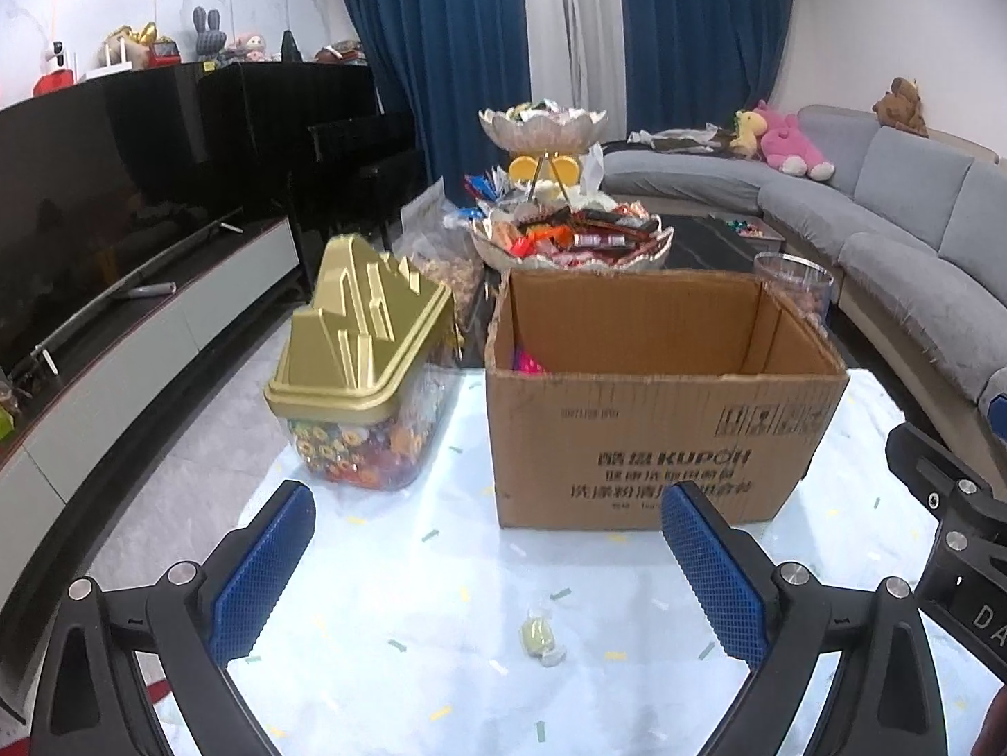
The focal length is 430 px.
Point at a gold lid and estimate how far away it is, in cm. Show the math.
Pixel: (375, 313)
Edges: (293, 313), (409, 370)
Size in pixels = sqrt((409 - 293)**2 + (370 - 313)**2) = 129 px
Physical size ~ 10.1 cm
Depth = focal length * physical size / size in pixels = 430 * 10.1 / 129 = 33.7 cm
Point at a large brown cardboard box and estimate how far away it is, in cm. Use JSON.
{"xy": [637, 397], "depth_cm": 22.0}
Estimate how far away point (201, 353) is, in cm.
111.3
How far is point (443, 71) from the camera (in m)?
2.128
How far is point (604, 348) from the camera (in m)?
0.369
